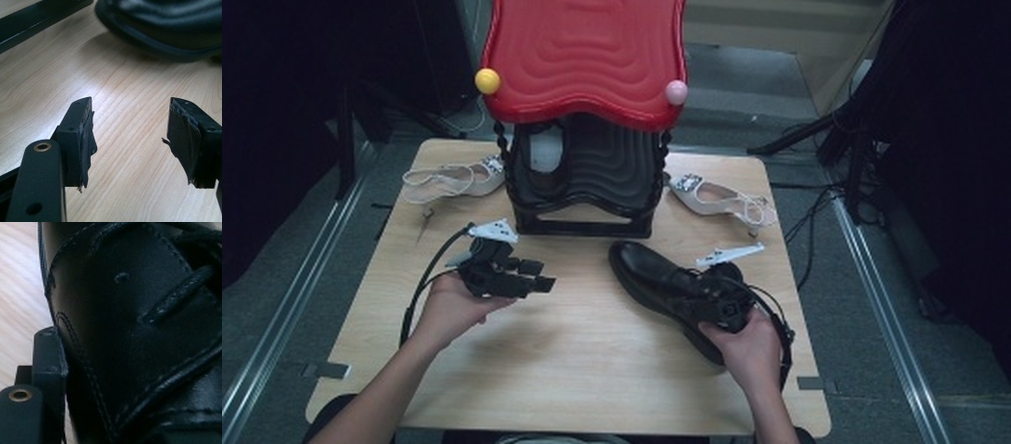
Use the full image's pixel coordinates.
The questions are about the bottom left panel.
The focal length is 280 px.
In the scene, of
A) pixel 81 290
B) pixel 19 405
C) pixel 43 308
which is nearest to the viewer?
pixel 19 405

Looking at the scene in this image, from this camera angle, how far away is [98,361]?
0.247 ft

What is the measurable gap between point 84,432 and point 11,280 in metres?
0.165

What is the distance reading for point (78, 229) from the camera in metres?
0.100

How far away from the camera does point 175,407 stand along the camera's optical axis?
0.065m

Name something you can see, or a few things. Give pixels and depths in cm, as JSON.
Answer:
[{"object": "shoe", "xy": [141, 310], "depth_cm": 7.8}]

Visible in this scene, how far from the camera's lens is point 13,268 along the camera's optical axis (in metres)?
0.215

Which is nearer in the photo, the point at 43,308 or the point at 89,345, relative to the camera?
the point at 89,345

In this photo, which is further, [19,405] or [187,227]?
[187,227]

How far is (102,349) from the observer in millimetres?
76

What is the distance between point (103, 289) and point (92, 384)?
1.09 inches

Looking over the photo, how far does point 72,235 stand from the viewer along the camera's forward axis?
101 millimetres

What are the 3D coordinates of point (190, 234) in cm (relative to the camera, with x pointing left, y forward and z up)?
(-2.2, 8.9, 2.9)

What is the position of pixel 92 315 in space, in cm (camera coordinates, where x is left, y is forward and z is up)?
(0.6, 8.2, 0.5)

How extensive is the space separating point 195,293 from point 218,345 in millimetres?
16

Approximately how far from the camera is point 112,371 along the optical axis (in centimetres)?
7.2

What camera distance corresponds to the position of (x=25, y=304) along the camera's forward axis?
20.4 cm
